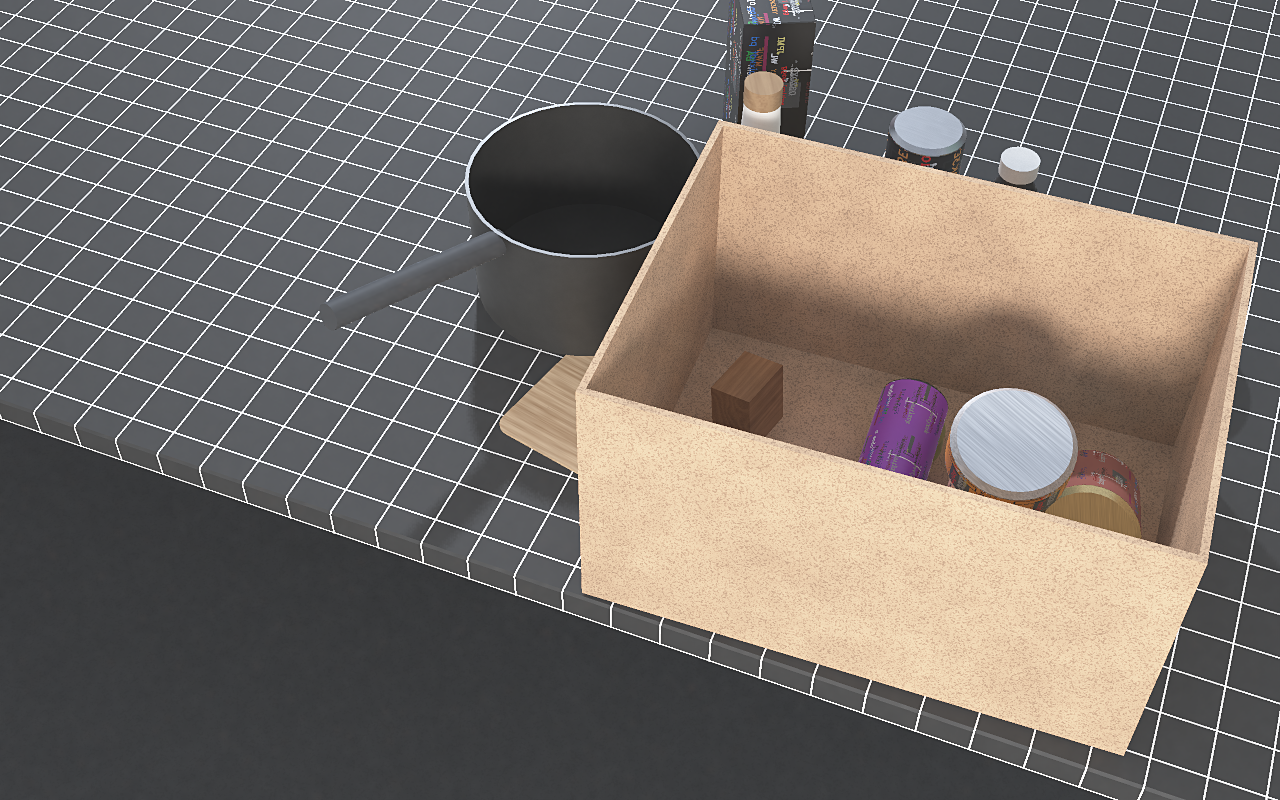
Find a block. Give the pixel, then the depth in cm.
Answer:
(749,395), 124.8 cm

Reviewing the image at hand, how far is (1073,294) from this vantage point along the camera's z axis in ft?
4.08

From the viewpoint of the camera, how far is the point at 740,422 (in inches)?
49.71

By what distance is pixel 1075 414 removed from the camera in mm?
1332

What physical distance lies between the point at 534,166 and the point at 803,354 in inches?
11.73

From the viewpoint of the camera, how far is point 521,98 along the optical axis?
1628mm

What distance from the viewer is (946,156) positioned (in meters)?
1.39

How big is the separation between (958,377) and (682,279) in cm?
26.0

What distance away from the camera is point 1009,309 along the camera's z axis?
127.7 cm

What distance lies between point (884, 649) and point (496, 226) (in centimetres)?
55.1

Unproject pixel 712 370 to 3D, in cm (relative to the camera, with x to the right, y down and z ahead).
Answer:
(6.0, -2.5, 137.2)

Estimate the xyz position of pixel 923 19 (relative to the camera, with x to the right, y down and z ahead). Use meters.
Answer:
(0.297, -0.399, 1.723)

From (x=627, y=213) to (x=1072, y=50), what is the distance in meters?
0.53

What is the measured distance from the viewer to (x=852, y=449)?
1.31 metres

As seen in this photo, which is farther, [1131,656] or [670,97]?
[670,97]

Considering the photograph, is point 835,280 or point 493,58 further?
point 493,58

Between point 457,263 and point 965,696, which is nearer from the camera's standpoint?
point 965,696

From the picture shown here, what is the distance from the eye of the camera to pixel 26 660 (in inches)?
75.72
